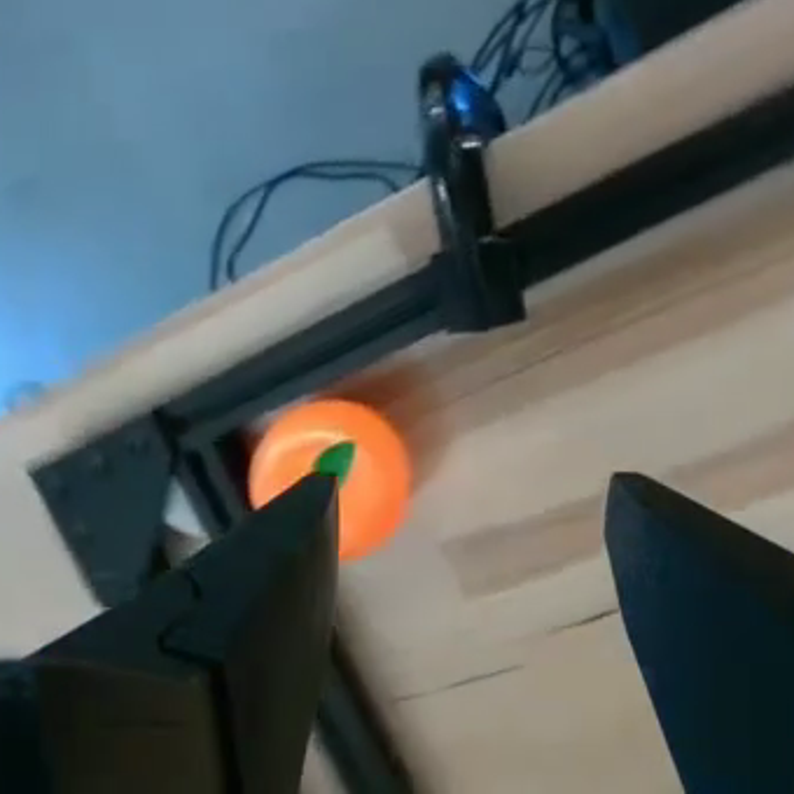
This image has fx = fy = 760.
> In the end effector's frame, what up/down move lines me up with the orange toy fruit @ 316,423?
3.5 centimeters down.
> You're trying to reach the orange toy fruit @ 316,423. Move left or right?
Left.
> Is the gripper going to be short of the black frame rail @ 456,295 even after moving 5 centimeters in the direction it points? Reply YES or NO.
YES.
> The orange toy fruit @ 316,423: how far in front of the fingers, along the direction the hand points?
~11.4 centimeters.
